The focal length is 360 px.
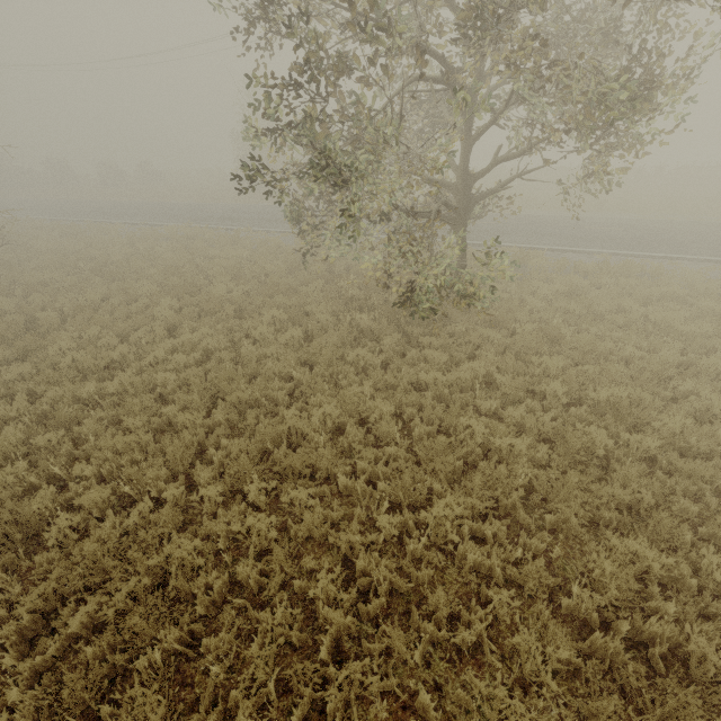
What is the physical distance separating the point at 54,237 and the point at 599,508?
85.7ft

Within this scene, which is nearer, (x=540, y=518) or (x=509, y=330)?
(x=540, y=518)

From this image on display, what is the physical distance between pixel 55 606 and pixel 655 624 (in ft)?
22.3

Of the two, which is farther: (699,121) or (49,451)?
(699,121)

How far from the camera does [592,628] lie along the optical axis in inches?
159

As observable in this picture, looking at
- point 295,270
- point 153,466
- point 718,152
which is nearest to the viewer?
point 153,466

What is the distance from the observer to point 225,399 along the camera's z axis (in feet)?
23.6

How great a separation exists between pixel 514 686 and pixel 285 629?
2454 mm

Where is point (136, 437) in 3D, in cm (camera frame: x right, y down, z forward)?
(-371, 128, 598)

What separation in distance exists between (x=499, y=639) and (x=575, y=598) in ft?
3.21

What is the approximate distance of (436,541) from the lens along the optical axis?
16.1 feet

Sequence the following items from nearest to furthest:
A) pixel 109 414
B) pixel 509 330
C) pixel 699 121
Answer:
pixel 109 414 < pixel 509 330 < pixel 699 121

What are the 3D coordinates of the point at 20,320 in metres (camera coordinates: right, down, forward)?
(-9.88, -1.16, 10.48)

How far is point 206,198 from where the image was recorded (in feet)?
105

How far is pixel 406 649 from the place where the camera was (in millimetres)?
3629

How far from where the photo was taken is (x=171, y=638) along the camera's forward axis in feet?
12.5

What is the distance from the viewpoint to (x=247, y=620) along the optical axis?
4207 mm

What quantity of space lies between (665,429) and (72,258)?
70.3 feet

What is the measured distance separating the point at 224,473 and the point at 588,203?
26.2 meters

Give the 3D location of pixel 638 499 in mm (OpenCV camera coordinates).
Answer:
(3957, 1982, 5137)

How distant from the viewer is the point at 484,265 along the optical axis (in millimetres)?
7883

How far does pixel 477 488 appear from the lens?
202 inches

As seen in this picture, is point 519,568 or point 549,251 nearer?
point 519,568
